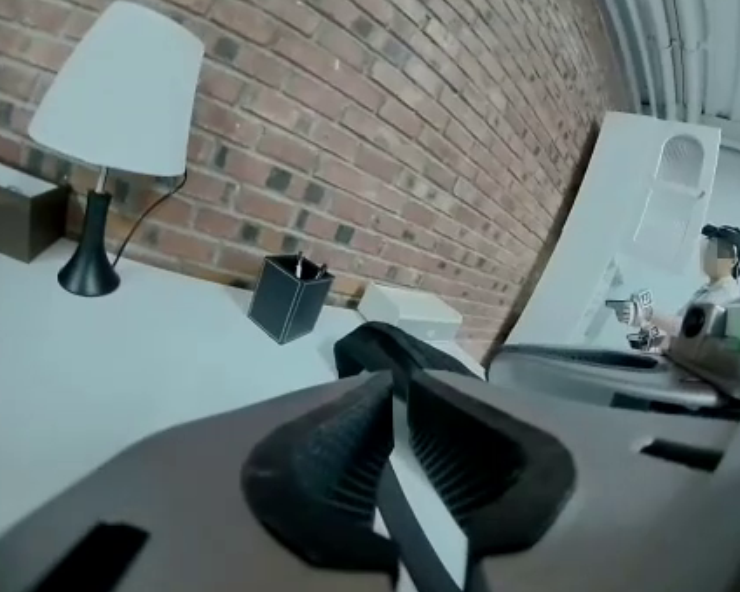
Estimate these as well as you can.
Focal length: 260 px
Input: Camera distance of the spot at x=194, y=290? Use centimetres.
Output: 43.2 cm
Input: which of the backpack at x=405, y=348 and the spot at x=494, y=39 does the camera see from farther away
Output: the spot at x=494, y=39
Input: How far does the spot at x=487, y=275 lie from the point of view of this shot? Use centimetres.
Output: 93.7 cm
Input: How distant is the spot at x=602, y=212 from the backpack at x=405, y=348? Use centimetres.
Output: 110.6 cm
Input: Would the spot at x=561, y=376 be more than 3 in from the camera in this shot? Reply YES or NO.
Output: YES
